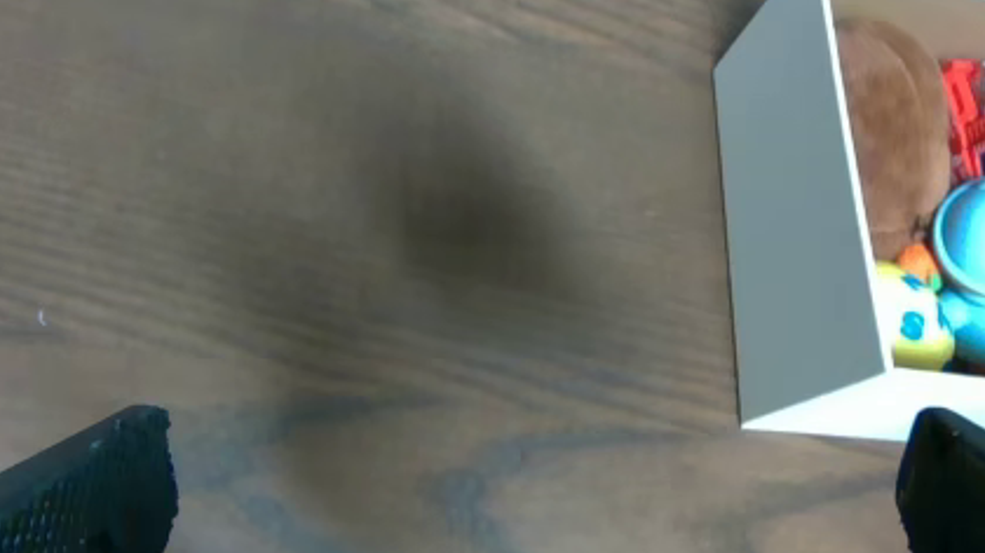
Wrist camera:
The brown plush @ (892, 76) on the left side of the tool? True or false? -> false
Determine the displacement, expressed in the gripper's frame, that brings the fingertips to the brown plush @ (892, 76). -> 14.9 centimetres to the right, 2.6 centimetres down and 22.8 centimetres forward
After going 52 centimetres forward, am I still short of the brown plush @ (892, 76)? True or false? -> false
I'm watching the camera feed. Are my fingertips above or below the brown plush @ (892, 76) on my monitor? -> below
